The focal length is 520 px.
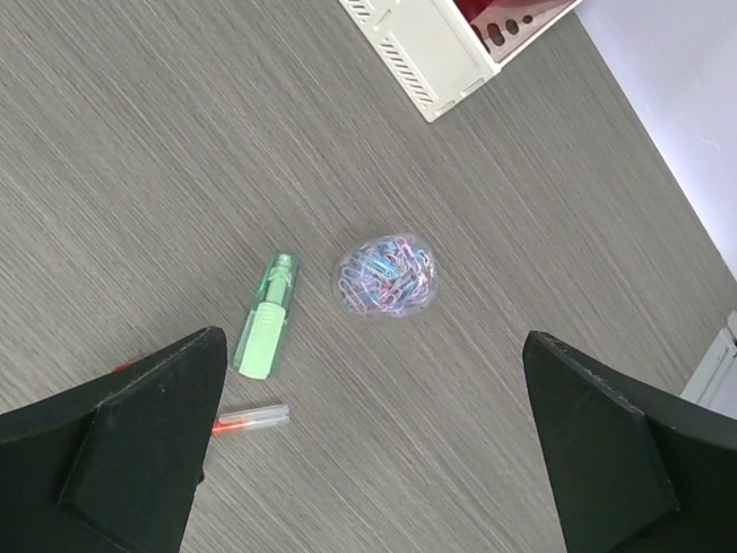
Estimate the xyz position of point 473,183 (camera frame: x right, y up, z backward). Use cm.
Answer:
(8.9, 7.9, -43.5)

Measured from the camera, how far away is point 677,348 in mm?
520

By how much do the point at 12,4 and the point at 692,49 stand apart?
0.548 m

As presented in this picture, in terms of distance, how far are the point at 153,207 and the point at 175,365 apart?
243 mm

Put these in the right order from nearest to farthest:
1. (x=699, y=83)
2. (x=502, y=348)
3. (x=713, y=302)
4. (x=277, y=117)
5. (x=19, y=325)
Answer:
(x=19, y=325) < (x=277, y=117) < (x=502, y=348) < (x=699, y=83) < (x=713, y=302)

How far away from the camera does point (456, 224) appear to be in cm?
42.3

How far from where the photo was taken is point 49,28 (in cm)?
31.7

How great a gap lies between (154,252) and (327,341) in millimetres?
128

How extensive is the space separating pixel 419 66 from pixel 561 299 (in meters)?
0.237

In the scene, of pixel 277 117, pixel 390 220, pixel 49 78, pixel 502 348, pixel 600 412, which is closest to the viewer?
pixel 600 412

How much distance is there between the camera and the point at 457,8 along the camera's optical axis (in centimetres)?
35.1

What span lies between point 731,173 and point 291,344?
19.13 inches

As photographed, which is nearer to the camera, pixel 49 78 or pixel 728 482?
pixel 728 482

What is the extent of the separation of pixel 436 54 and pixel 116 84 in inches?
8.52

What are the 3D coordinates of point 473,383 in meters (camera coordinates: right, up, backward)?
(0.084, -0.086, -0.411)

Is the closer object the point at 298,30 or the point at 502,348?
the point at 298,30

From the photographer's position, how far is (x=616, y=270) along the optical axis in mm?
496

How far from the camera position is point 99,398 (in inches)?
3.61

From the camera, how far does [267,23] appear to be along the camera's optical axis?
14.80 inches

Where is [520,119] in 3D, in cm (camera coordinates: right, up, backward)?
(13.9, 14.4, -46.6)

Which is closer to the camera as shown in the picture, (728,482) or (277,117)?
(728,482)

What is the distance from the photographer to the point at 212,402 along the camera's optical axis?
14.0 cm

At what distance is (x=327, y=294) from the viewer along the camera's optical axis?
0.369 m
